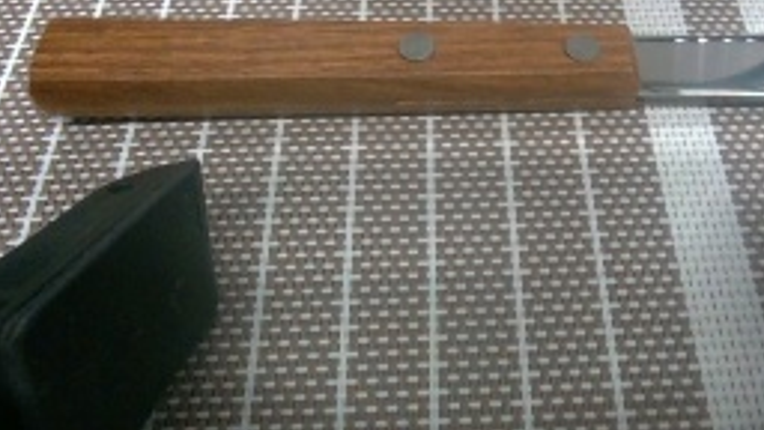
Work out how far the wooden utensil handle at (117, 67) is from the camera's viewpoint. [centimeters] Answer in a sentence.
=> The distance between the lens and the wooden utensil handle at (117, 67) is 10.2 cm.
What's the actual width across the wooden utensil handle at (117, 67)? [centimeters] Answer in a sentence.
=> From the image, the width of the wooden utensil handle at (117, 67) is estimated at 1.5 cm.
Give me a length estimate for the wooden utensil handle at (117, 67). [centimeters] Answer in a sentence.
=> The real-world length of the wooden utensil handle at (117, 67) comes to approximately 9.6 cm.
